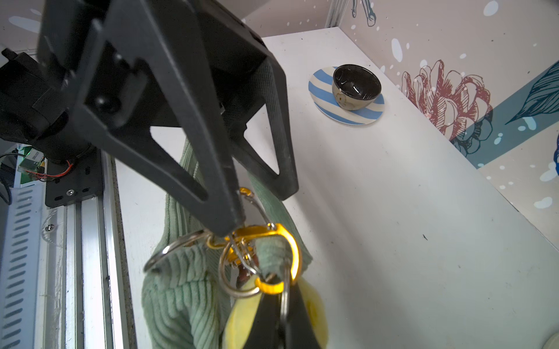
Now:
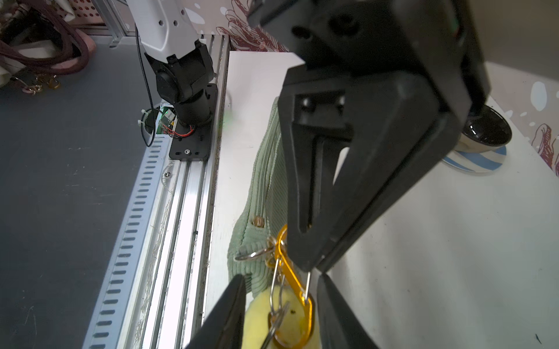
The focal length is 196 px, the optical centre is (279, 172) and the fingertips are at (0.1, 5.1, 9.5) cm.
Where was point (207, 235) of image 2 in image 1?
[123, 275]
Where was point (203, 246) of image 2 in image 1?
[121, 289]
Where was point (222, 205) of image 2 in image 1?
[134, 236]
